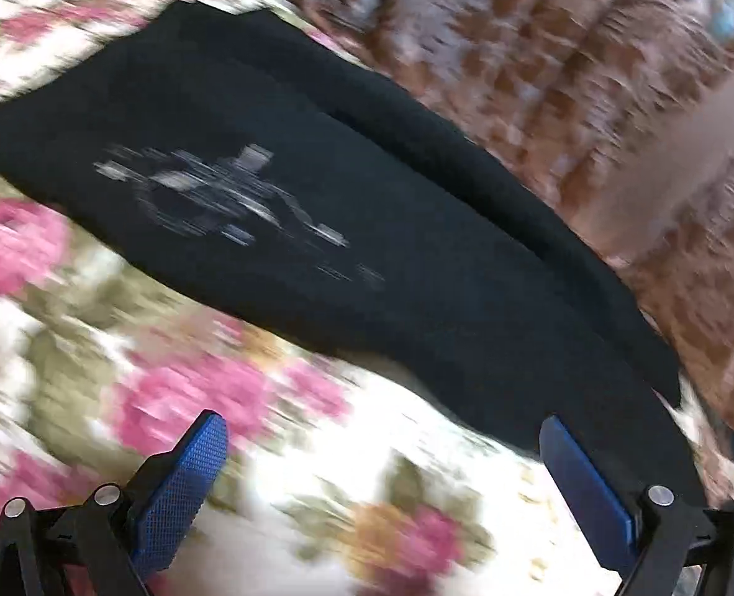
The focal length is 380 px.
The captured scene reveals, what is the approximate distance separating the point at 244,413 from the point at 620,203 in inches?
22.57

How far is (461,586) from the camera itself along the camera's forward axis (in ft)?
0.43

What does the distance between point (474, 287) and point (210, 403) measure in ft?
0.59

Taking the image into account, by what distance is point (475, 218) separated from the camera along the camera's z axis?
297 mm

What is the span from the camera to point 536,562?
0.516 feet

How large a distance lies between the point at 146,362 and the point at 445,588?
0.501 ft

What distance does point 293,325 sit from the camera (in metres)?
0.16

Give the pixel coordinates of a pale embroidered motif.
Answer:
(236, 198)

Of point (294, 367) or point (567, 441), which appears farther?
point (294, 367)

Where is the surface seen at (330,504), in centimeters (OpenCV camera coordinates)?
(-1.4, 7.6, 12.7)

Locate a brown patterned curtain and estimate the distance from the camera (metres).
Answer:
[603,49], 0.344 metres

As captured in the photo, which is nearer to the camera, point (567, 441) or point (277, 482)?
point (567, 441)

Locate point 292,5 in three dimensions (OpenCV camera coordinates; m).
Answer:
(-0.107, -0.401, 0.407)

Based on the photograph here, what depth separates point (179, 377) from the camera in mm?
126

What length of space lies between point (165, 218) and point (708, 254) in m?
0.77

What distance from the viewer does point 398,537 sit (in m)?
0.13

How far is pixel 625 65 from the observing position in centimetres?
33.3

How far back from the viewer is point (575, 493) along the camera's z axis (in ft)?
0.26

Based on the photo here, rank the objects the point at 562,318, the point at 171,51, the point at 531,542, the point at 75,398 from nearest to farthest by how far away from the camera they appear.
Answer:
the point at 75,398 < the point at 531,542 < the point at 171,51 < the point at 562,318
